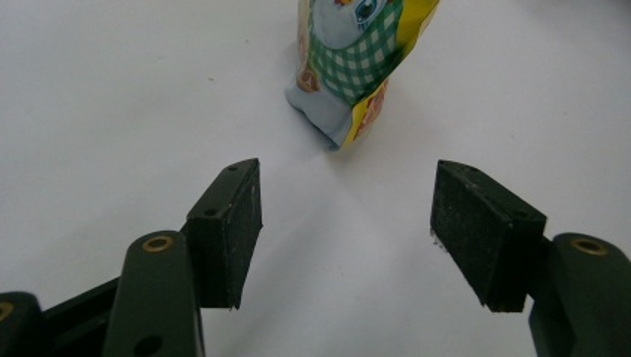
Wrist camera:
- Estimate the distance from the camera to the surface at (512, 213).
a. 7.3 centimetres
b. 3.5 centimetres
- a
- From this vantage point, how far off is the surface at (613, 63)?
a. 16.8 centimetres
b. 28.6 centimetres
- b
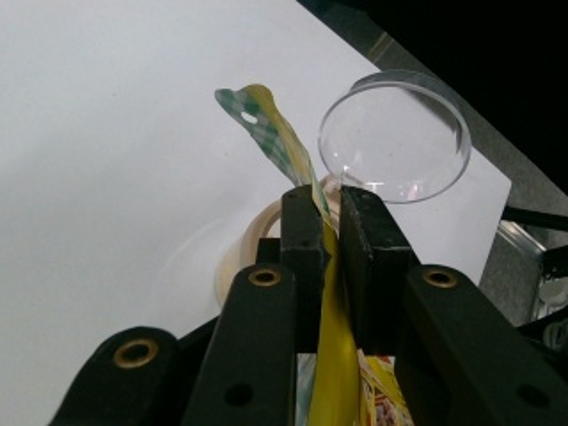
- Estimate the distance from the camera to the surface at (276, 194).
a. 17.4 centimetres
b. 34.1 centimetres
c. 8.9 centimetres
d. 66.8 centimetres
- b
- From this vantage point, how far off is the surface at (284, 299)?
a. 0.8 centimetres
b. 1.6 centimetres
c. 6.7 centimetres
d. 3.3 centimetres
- c
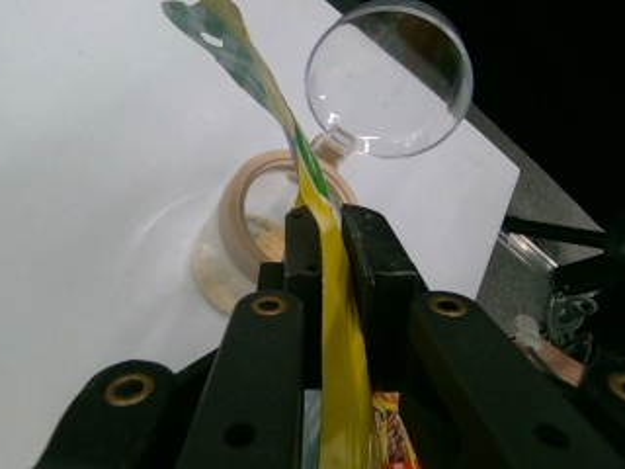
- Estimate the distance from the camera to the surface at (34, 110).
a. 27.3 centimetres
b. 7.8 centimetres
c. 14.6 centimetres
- a
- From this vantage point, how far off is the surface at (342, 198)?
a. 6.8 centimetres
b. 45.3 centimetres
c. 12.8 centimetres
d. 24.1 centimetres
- d
